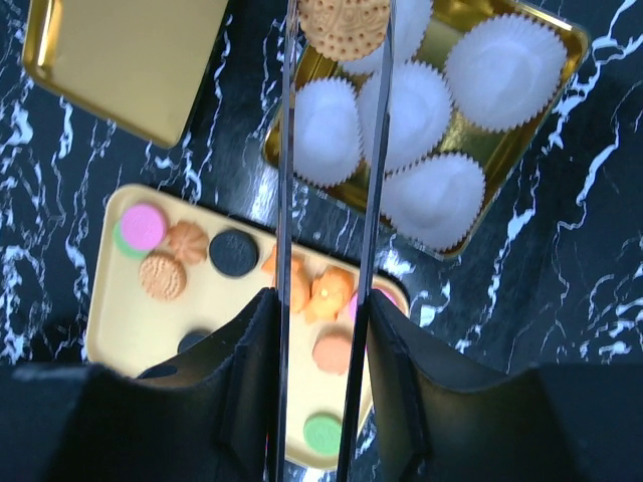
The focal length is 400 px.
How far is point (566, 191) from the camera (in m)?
0.309
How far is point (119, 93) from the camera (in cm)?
36.1
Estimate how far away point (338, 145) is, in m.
0.307
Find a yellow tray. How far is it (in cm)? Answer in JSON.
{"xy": [126, 59], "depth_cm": 35.3}
